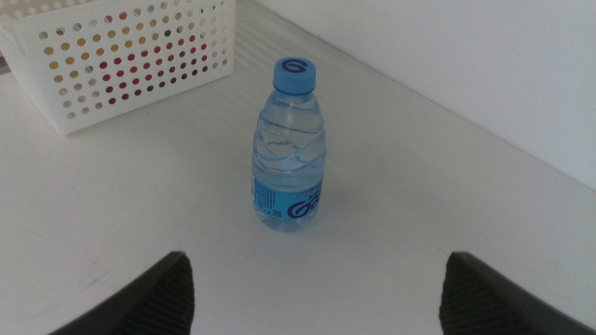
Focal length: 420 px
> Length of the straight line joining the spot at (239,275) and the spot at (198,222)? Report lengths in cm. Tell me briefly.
approx 7.1cm
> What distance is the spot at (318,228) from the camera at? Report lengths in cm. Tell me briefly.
Looks like 41.0cm.
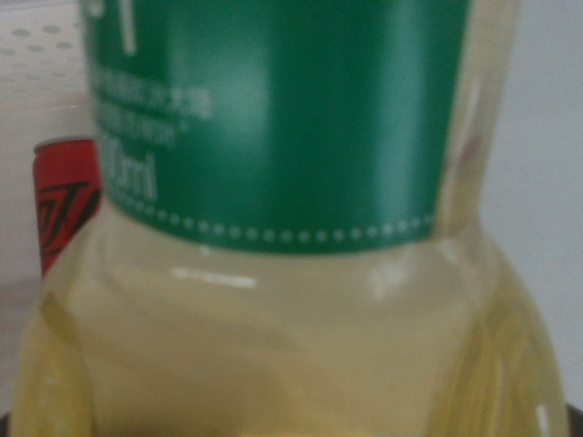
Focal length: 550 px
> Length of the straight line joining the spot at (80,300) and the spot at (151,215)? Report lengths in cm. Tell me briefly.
approx 6.6cm
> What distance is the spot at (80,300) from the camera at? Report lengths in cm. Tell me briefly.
Looks like 20.1cm.
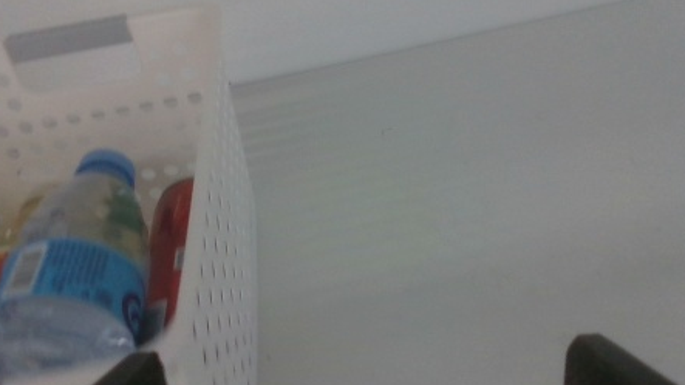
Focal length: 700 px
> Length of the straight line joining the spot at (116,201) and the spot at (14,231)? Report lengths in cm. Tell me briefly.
approx 13.5cm
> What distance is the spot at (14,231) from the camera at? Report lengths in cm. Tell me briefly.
Looks like 44.7cm.
